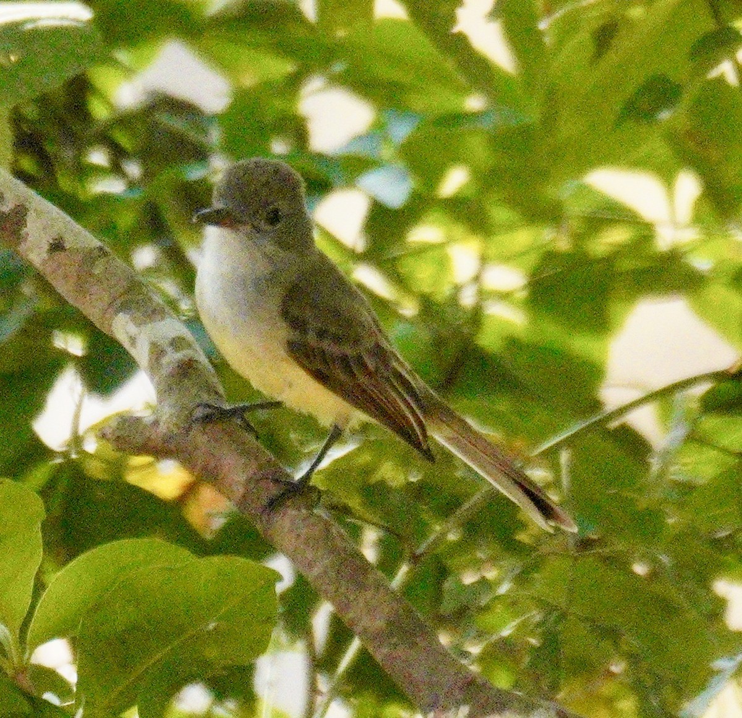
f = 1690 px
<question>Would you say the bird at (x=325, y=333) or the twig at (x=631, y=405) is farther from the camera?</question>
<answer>bird</answer>
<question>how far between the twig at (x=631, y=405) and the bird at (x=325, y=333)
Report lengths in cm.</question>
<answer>16.3</answer>
